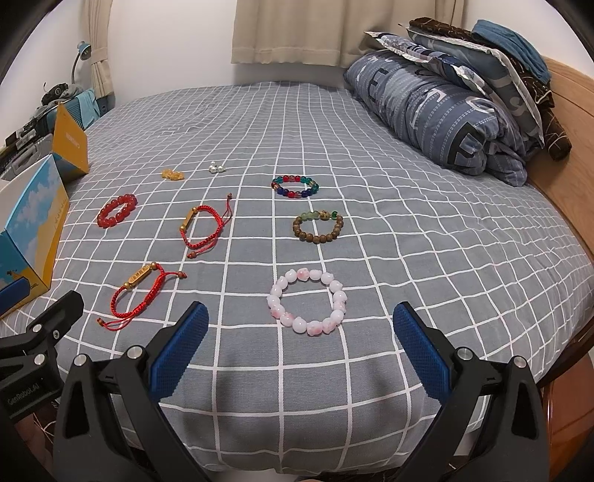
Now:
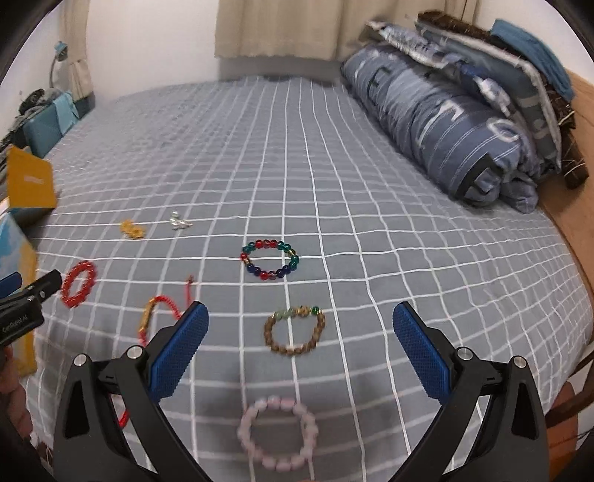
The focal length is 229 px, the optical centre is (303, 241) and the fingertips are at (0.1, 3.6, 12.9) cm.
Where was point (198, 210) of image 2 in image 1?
[231, 163]
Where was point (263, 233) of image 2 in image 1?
[289, 173]
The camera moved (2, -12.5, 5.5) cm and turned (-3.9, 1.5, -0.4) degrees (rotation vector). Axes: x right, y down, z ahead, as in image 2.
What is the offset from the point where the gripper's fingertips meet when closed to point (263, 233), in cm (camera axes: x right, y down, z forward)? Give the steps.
Same point in image 1: (289, 173)
Lens distortion: small
Without the rotation = (289, 173) rotated by (3.9, -1.5, 0.4) degrees = (283, 155)
Disparity in y = 155 - 233 = -78 px
Pixels from centre = 155 - 241 = -86 px
Depth = (focal length * move down - pixels from centre * move ahead) / disparity = (229 * (-12.5) - (-86) * 5.5) / (-78) = (-2862.5 - (-473)) / (-78) = -2389.5 / (-78) = 30.6 cm
Right of the camera = (x - centre x) * depth / focal length = (263 - 303) * 30.6 / 229 = -5.3 cm
Down from the camera = (y - centre y) * depth / focal length = (233 - 241) * 30.6 / 229 = -1.1 cm
Offset = (right, down, depth) - fingertips = (-5.3, -1.1, 30.6) - (0.1, 3.6, 12.9) = (-5.4, -4.7, 17.7) cm
Between the fingers? no
